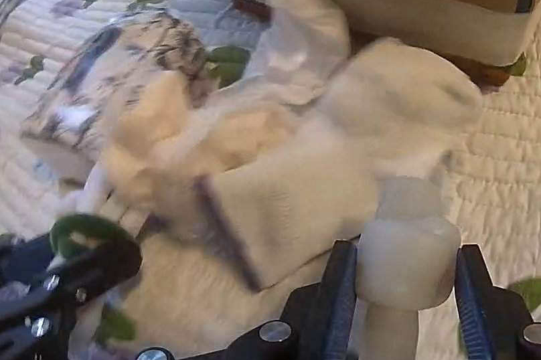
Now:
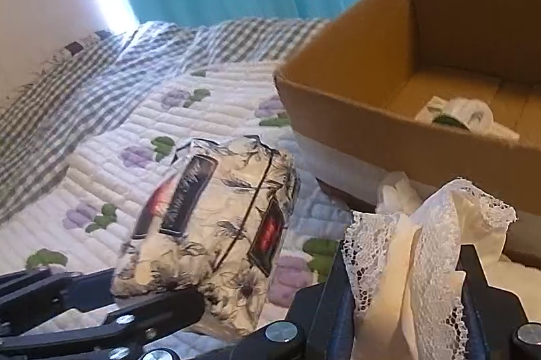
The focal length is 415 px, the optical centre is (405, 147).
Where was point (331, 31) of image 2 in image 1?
out of view
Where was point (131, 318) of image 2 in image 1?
moved
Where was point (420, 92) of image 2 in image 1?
out of view
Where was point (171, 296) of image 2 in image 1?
moved
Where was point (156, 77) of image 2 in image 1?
out of view
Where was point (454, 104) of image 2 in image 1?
out of view
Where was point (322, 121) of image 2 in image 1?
out of view
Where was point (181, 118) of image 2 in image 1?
out of view
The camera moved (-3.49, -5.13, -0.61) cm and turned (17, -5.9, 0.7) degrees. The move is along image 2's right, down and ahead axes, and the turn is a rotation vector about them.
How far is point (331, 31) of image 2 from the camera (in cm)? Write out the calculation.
Match in image 1: out of view, so can't triangulate
Depth by eye ≈ 28.3 cm
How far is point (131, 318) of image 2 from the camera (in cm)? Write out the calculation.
Match in image 1: it moved, so can't triangulate
Depth by eye ≈ 13.0 cm
